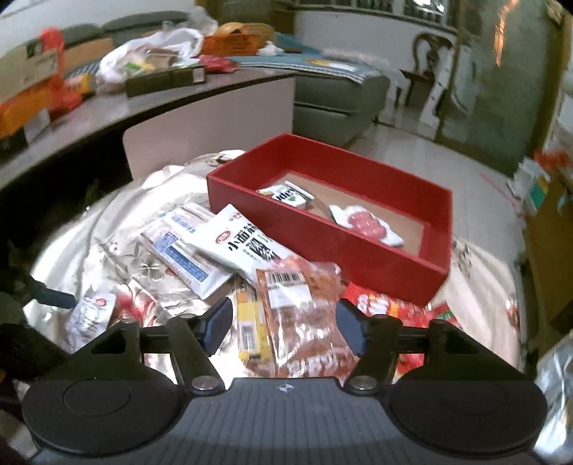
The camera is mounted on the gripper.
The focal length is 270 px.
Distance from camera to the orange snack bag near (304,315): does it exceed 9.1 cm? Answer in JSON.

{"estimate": true}

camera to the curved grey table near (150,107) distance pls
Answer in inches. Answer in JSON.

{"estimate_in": 15.0}

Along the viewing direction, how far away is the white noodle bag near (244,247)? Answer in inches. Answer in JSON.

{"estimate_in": 10.6}

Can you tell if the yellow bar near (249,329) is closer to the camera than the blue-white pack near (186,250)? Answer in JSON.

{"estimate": true}

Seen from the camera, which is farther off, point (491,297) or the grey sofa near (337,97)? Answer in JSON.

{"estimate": "grey sofa near (337,97)"}

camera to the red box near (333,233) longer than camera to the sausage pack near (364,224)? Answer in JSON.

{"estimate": false}

